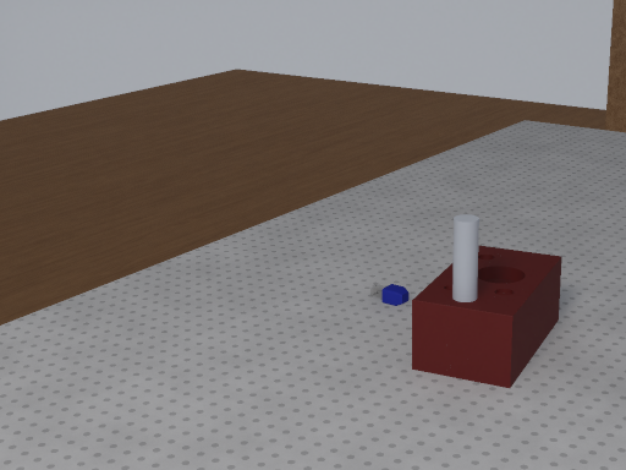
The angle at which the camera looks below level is 19 deg.
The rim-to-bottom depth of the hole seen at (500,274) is 0.4 inches.
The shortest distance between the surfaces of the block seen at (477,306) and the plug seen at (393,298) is 2.2 inches.
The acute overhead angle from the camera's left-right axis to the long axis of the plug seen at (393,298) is 38 deg.
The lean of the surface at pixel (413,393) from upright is 90 deg.
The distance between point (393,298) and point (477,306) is 6.5 inches.
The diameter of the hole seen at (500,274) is 1.6 inches.
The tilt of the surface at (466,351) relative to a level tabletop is 90 deg.
